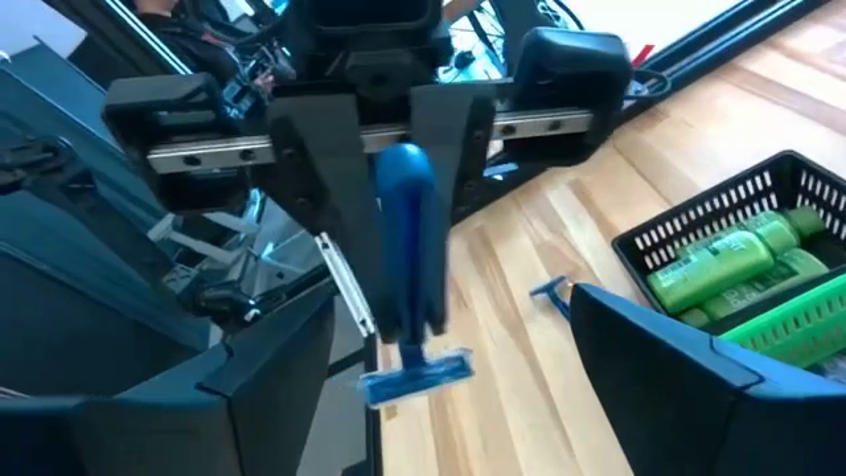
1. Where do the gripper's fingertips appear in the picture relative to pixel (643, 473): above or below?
above
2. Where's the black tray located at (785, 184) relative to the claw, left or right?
right
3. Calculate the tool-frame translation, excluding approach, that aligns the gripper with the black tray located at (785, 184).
28.9 centimetres right, 2.7 centimetres down
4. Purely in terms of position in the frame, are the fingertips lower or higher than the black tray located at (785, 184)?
lower
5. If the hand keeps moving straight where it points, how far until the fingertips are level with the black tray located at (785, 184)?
24.8 centimetres
